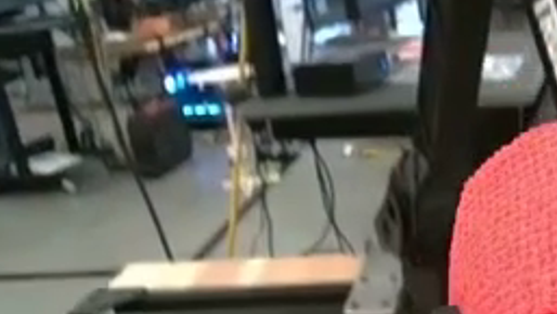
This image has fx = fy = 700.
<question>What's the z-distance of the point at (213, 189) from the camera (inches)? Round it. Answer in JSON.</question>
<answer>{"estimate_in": 161}</answer>
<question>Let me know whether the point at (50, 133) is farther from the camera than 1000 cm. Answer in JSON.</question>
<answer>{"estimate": false}</answer>
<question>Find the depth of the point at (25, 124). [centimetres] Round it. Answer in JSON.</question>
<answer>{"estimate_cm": 461}</answer>
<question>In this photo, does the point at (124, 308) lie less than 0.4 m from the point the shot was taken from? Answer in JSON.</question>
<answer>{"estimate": false}</answer>
